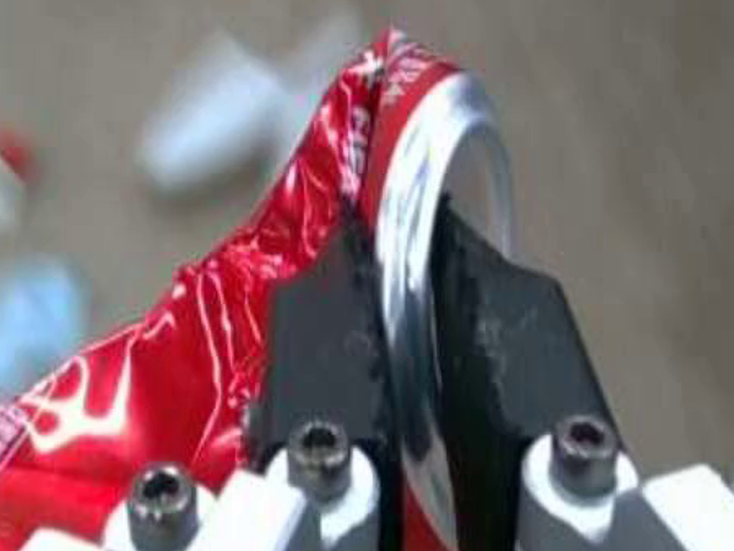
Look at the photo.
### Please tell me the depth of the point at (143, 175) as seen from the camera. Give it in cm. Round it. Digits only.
85

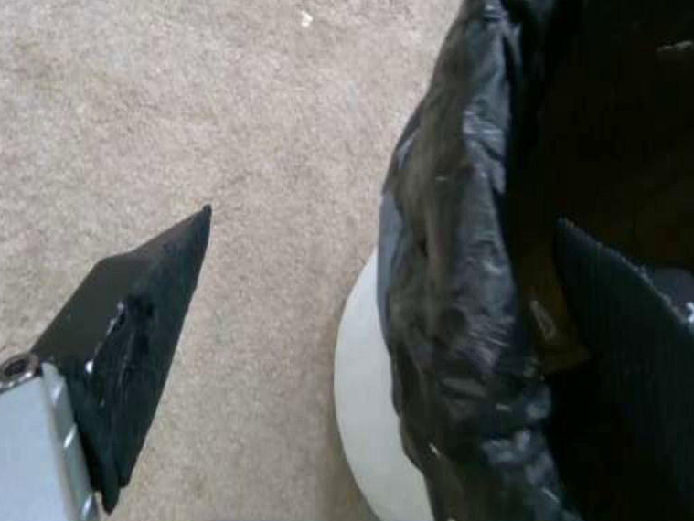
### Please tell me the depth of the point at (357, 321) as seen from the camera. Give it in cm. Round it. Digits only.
37

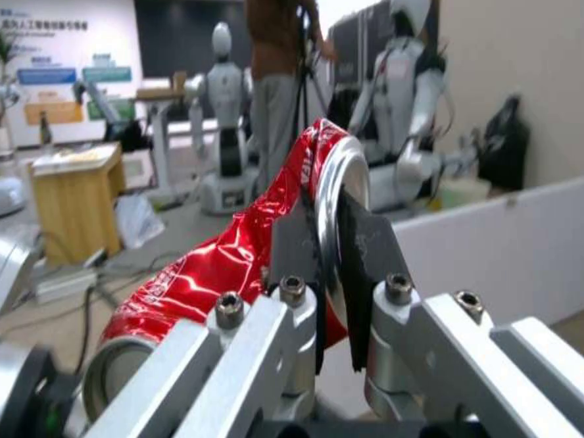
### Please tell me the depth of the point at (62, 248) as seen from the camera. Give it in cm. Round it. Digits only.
180

